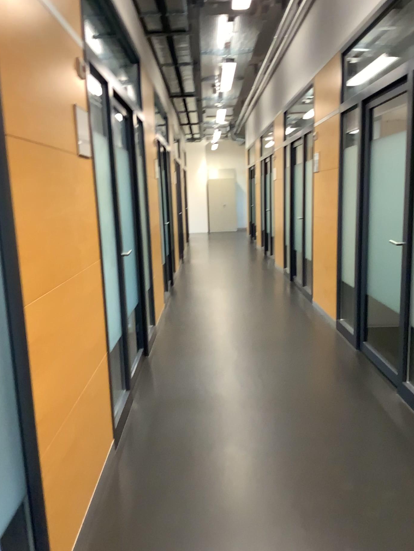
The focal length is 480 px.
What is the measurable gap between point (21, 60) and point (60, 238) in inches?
24.3

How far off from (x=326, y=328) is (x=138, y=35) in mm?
3294

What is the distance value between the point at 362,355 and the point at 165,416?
1.86 meters

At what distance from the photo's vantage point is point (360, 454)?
2514 millimetres

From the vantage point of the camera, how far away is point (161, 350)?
14.1 feet

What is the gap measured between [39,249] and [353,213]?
3471mm

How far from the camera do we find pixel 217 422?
292 centimetres

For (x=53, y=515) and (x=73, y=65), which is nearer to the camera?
(x=53, y=515)

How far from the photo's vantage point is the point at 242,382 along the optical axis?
352 cm

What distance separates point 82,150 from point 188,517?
1.70 meters

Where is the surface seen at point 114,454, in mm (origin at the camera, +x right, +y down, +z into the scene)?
(-504, 975, 2604)

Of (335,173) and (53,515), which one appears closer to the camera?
(53,515)

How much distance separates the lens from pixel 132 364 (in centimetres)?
379

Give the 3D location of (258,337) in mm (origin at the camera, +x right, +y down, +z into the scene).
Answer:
(493, 592, 4582)

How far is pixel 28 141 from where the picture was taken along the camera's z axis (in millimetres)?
1523

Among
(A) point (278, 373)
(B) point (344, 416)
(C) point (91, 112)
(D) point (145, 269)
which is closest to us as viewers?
(C) point (91, 112)

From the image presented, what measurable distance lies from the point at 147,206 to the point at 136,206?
0.47 metres

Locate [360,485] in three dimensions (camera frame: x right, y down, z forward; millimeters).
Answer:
(717, 988, 2247)

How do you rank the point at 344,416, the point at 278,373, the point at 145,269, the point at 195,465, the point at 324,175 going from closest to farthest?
the point at 195,465 → the point at 344,416 → the point at 278,373 → the point at 145,269 → the point at 324,175

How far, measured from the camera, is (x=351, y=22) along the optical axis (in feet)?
12.7

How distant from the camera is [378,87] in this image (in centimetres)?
341

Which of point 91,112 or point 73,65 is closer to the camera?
point 73,65

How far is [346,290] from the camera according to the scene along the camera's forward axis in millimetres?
4637
